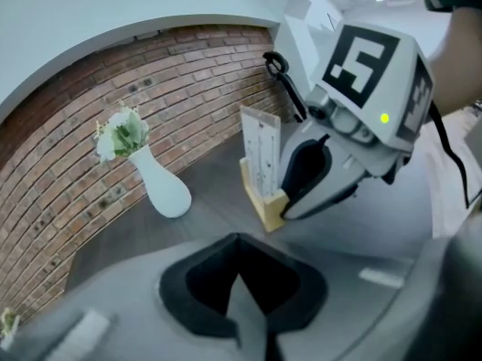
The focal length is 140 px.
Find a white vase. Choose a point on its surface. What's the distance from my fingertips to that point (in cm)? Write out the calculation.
Where the fingertips would meet: at (239, 229), depth ~ 11.0 cm
White vase: at (169, 196), depth ~ 33.3 cm
Ahead = object depth - fingertip depth = 33.3 - 11.0 = 22.3 cm
Right of the fingertips ~ -16.4 cm
Down from the fingertips ~ 2.7 cm
Distance = sqrt(ahead**2 + right**2 + down**2) = sqrt(22.3**2 + (-16.4)**2 + 2.7**2) = 27.8 cm
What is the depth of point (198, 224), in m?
0.308
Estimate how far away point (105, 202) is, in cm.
48.1
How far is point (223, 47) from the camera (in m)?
0.683
